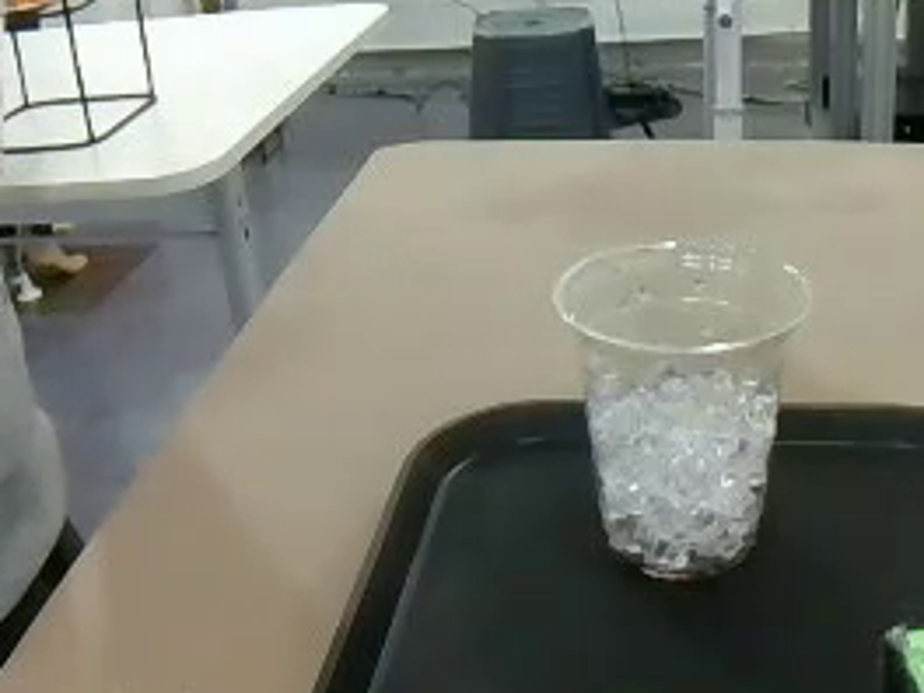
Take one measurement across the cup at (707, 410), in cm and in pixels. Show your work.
Real size ≈ 12.2 cm
Edges: (670, 244), (741, 558)
Size in pixels = √((741 - 670)² + (558 - 244)²) = 322 px
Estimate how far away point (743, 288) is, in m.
0.469
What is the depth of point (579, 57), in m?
2.455
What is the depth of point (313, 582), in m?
0.483
